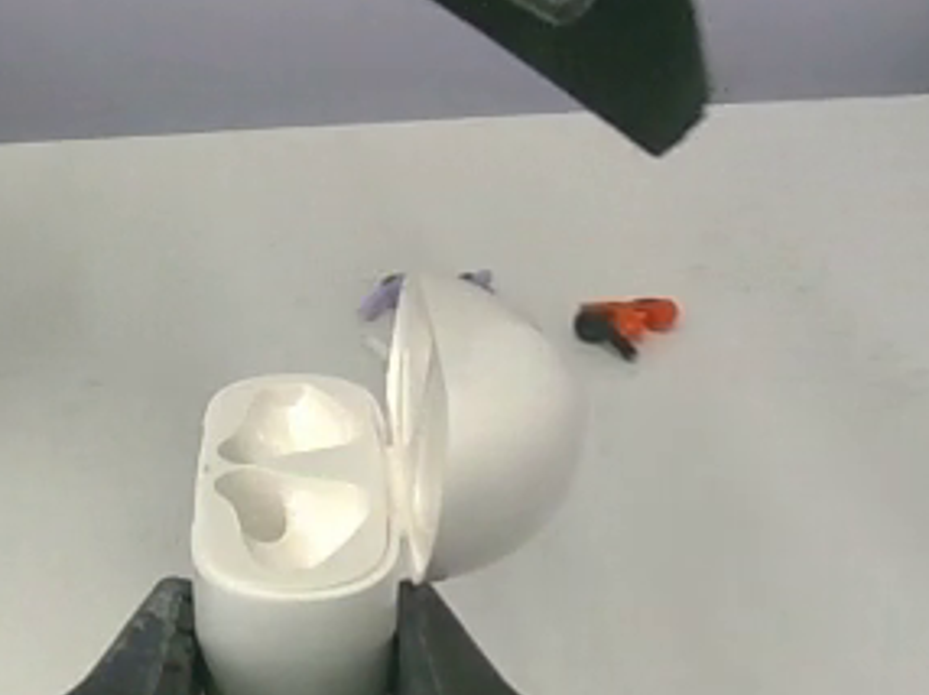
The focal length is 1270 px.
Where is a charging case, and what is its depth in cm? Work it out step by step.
Location: (332, 498)
Opposite edges: (204, 664), (507, 308)
Size in pixels = sqrt((507 - 204)^2 + (664 - 308)^2) = 467 px
Actual size ≈ 4.8 cm
Distance = focal length * actual size / size in pixels = 1270 * 4.8 / 467 = 13.1 cm
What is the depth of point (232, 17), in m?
0.735
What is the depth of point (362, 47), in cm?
76.0
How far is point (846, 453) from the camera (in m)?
0.500
